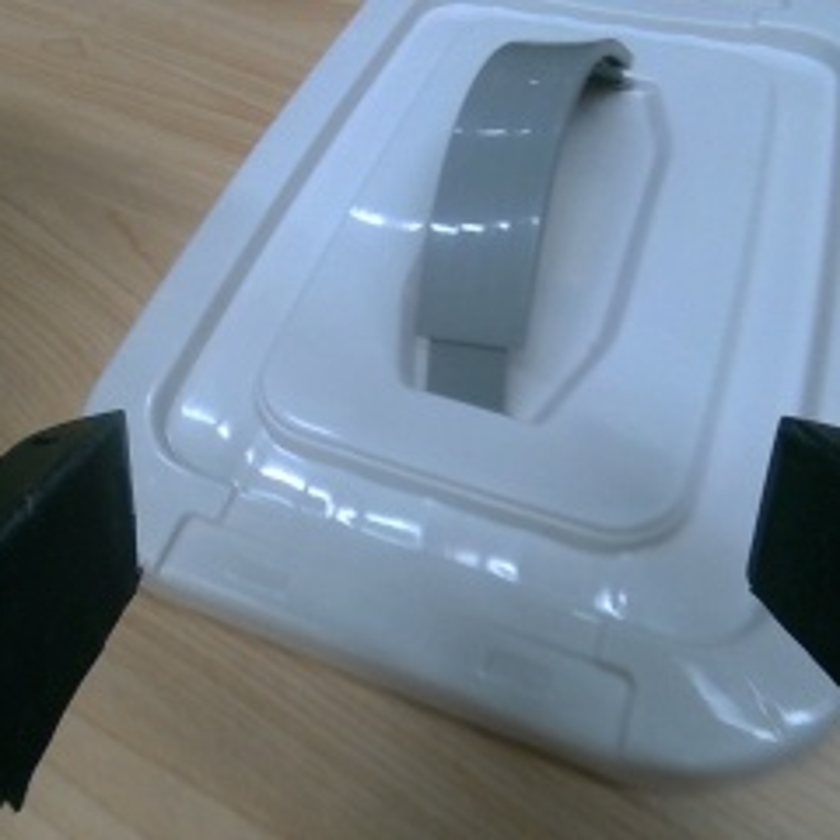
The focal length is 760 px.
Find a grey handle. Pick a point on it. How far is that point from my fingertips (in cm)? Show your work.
Where the fingertips would meet: pixel (426, 463), depth ≈ 11.2 cm
Grey handle: pixel (512, 218), depth ≈ 15.6 cm
Forward = object depth − fingertip depth = 15.6 − 11.2 = 4.4 cm
Right of the fingertips ≈ 2.1 cm
Down from the fingertips ≈ -4.8 cm
Total distance = √(forward² + right² + down²) = √(4.4² + 2.1² + (-4.8)²) = 6.8 cm
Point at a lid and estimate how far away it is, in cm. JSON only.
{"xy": [537, 404], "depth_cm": 16.8}
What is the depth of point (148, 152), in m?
0.24
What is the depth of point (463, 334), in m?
0.16
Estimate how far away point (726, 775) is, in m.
0.13
